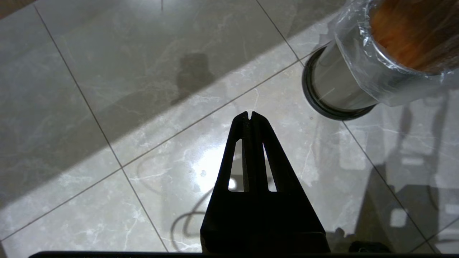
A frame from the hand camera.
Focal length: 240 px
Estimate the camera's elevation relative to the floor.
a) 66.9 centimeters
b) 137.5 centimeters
a

